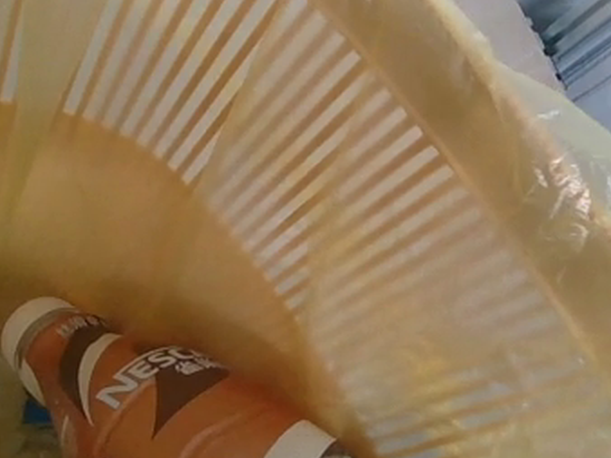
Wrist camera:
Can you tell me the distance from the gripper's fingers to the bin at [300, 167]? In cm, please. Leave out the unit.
9.1
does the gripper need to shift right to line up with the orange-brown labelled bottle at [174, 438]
no
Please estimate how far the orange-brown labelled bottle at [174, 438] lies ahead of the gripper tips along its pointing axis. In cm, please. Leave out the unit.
6.9
